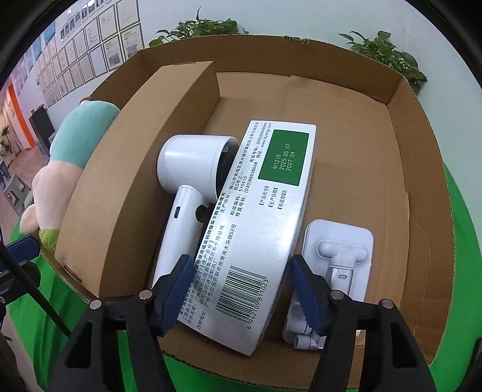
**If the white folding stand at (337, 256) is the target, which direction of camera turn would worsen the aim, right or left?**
Left

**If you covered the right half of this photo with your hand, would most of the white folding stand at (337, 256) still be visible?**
No

